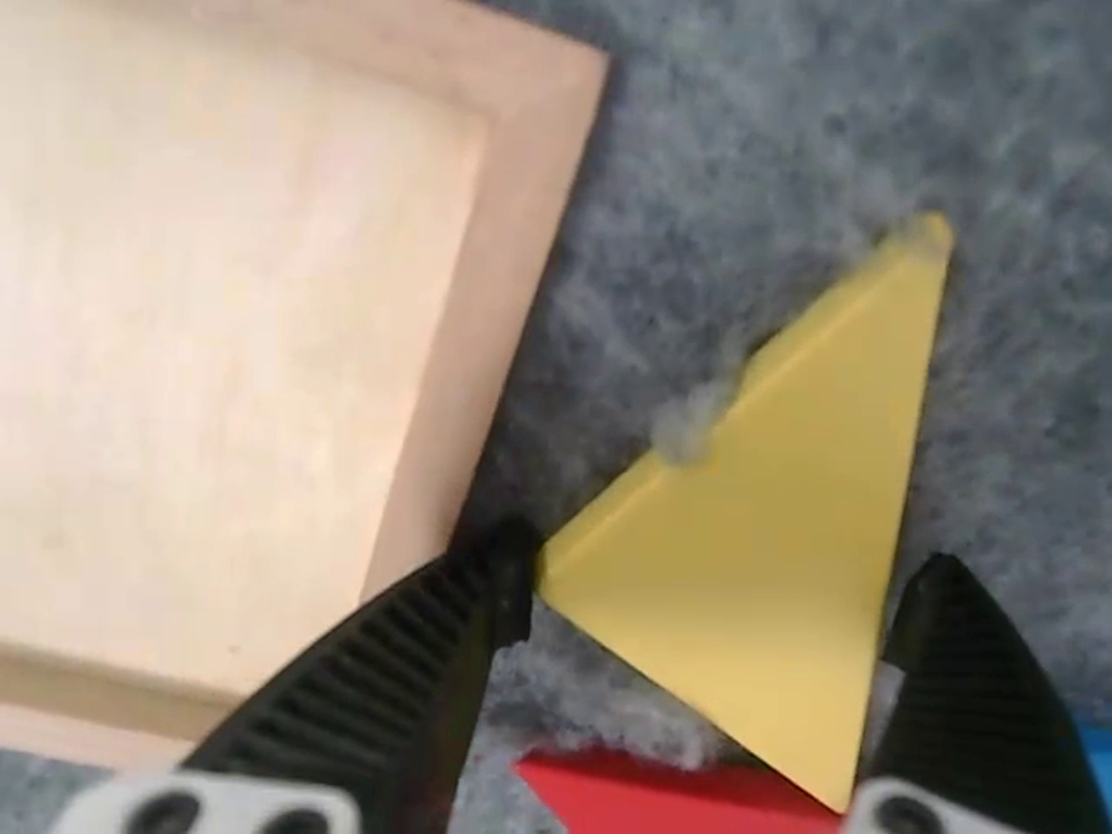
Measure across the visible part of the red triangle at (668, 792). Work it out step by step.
True size ≈ 4.3 cm
Endpoints: (537, 792), (805, 792)
Apparent size = 805 − 537 = 268 px
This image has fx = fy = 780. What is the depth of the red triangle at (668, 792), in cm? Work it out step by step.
Distance from the camera = focal length × true size ÷ apparent size = 780 × 4.3 ÷ 268 = 12.5 cm
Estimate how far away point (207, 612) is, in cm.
11.8
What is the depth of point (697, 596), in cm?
11.0
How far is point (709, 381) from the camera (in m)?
0.102
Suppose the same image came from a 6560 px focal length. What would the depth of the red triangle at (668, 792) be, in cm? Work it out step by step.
Distance from the camera = focal length × true size ÷ apparent size = 6560 × 4.3 ÷ 268 = 105.3 cm
